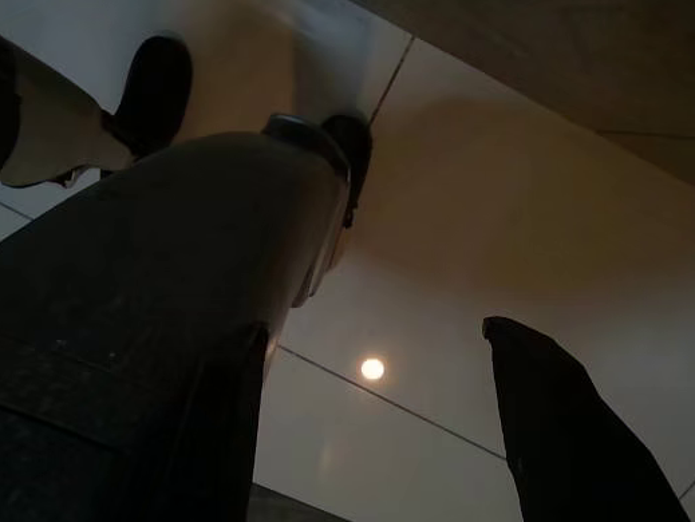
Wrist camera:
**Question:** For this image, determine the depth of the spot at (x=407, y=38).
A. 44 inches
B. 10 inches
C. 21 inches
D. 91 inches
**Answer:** C

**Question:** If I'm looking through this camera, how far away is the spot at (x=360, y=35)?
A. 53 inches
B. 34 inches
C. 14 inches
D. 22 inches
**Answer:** D

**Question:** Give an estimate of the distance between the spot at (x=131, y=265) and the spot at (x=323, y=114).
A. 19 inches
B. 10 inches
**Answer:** A

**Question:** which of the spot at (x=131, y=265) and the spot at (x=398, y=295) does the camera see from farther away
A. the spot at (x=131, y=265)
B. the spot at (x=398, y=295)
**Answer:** B

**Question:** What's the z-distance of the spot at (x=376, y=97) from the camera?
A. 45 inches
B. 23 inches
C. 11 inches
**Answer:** B

